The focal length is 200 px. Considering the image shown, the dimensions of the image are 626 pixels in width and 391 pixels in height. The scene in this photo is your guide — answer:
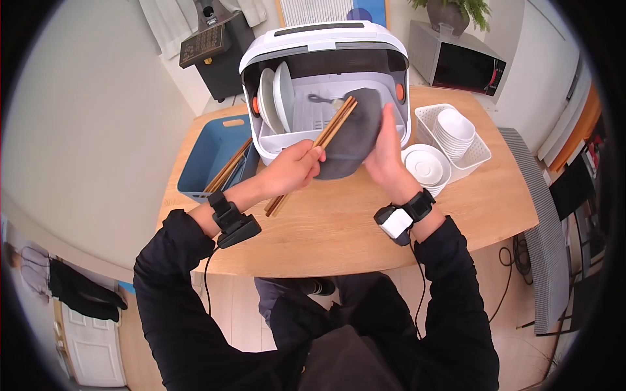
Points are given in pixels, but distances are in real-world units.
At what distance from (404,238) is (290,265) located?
230 mm

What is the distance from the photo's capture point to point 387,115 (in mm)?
277

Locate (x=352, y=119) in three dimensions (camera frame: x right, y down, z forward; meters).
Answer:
(0.082, -0.126, 0.333)

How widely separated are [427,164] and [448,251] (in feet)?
0.661

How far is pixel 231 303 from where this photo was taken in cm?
110.1

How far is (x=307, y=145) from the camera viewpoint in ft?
0.997

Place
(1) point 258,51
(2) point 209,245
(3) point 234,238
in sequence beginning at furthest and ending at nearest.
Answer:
(1) point 258,51 → (3) point 234,238 → (2) point 209,245

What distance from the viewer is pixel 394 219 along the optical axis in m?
0.275

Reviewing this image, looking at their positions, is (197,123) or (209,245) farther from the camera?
(197,123)

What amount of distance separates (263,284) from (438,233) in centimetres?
60.0

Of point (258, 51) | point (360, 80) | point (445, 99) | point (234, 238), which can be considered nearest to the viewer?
point (234, 238)

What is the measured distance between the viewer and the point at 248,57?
0.341 metres

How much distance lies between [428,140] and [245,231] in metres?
0.443

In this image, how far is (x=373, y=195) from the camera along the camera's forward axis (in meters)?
0.437

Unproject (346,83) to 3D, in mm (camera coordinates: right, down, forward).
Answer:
(124, -324, 535)

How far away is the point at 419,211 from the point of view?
25.9cm

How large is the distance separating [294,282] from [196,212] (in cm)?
59.9

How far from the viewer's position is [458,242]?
9.28 inches

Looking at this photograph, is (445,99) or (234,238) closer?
(234,238)

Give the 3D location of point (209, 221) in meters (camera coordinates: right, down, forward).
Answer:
(-0.126, 0.041, 0.237)

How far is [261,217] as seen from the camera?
45.2 cm

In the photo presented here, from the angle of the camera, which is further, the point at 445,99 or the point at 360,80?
the point at 445,99

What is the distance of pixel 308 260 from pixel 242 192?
8.32 inches
